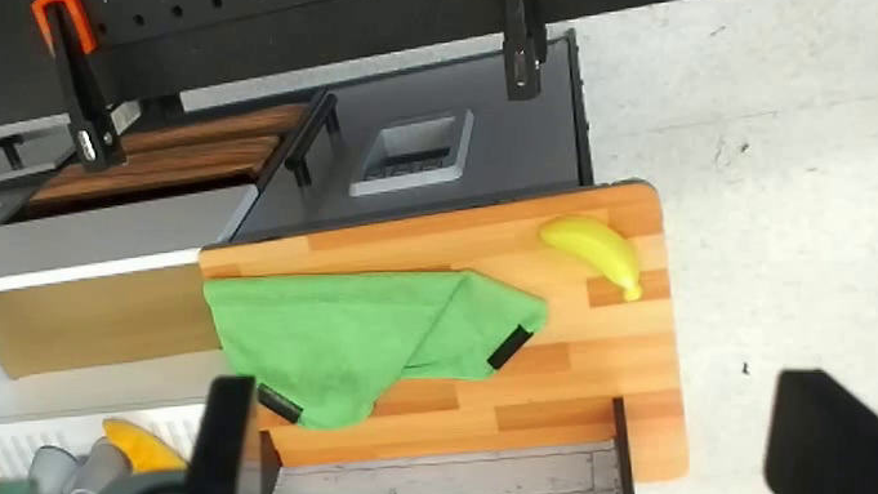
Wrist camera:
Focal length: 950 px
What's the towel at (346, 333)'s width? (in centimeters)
11.6 centimeters
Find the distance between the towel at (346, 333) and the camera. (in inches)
32.4 inches from the camera.
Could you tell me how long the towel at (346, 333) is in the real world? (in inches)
I make the towel at (346, 333) about 10.4 inches.
